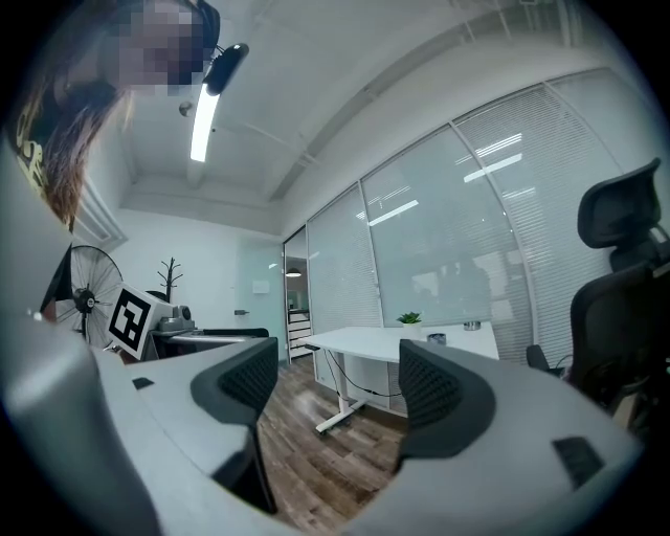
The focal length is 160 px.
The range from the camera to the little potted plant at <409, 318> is 80 centimeters.
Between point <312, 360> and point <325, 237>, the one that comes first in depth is point <325, 237>.
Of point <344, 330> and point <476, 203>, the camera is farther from point <344, 330>.
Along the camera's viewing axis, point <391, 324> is 122 centimeters out.
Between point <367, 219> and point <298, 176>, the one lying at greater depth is point <298, 176>.
